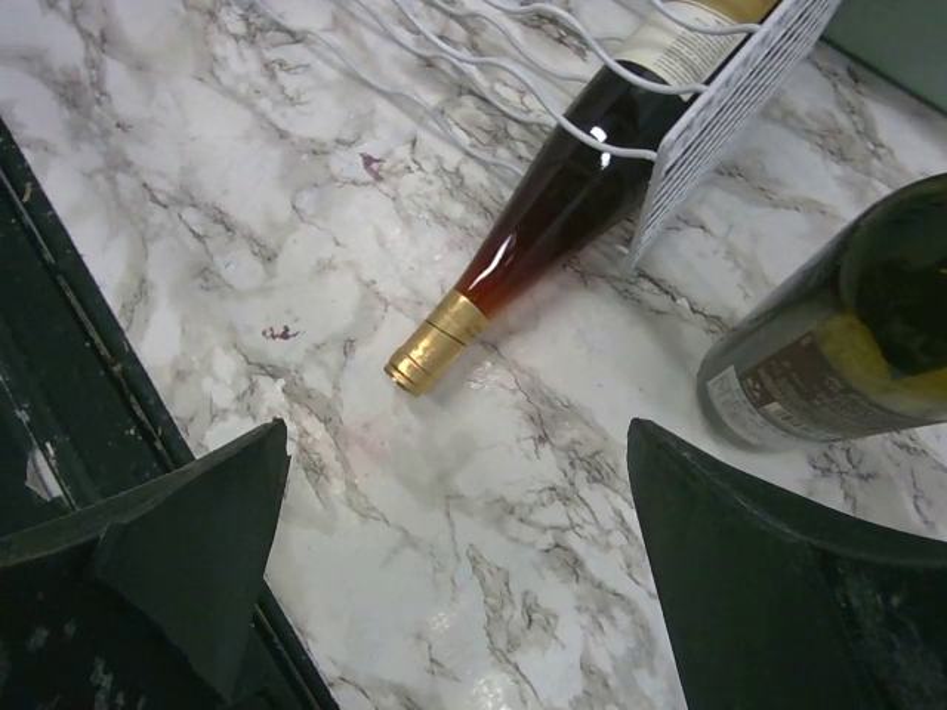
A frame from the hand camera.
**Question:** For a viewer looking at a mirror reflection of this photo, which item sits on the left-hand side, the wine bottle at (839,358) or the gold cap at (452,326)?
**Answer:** the wine bottle

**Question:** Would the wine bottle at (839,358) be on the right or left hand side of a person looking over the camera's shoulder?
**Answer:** right

